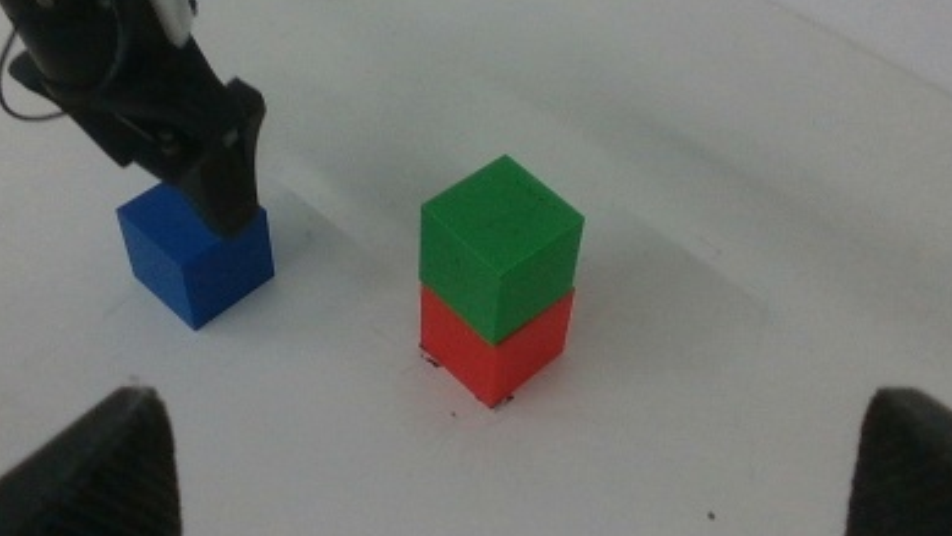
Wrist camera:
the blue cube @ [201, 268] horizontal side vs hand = left
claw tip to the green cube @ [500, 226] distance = 340 mm
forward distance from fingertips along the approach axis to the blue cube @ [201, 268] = 367 mm
